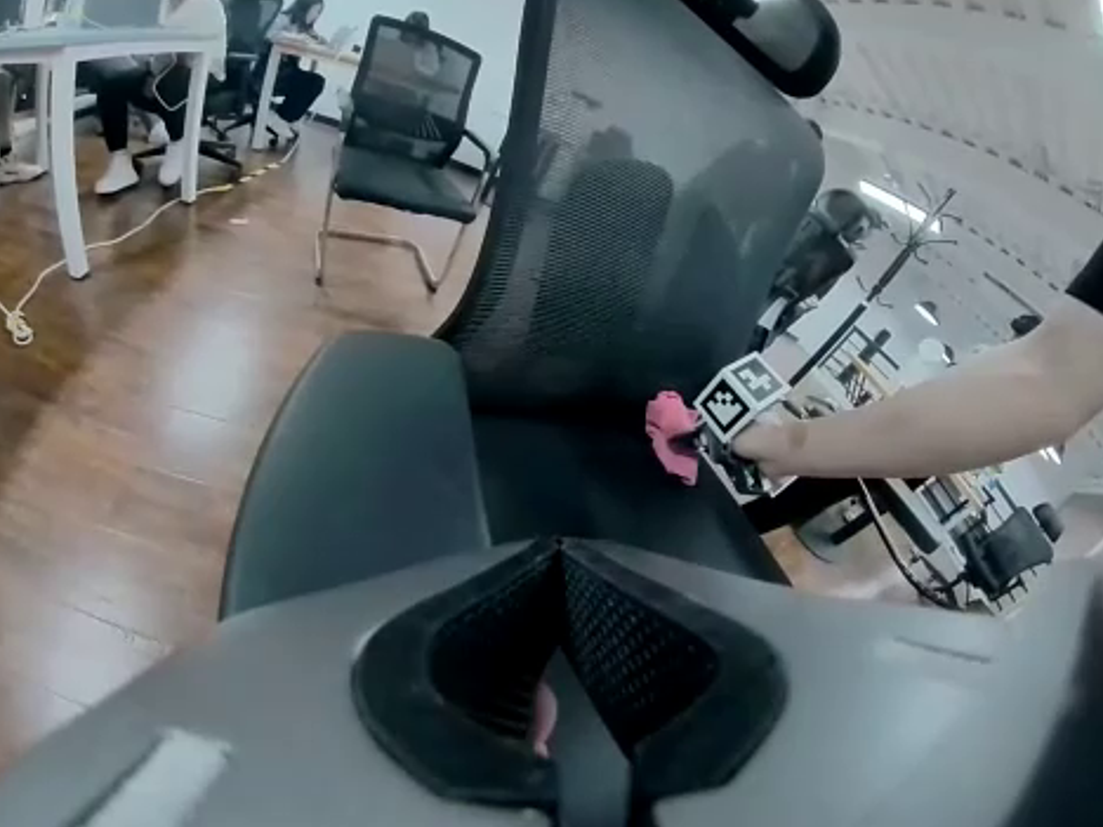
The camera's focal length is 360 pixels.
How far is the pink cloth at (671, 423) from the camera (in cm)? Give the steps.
Actual span: about 11.8 cm
Endpoints: (671, 392), (671, 472)
Span in pixels = 472 - 392 = 80 px
Depth = focal length * actual span / span in pixels = 360 * 11.8 / 80 = 53.1 cm
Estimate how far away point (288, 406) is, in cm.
10.7
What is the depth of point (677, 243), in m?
0.388
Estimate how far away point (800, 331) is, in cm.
313.8
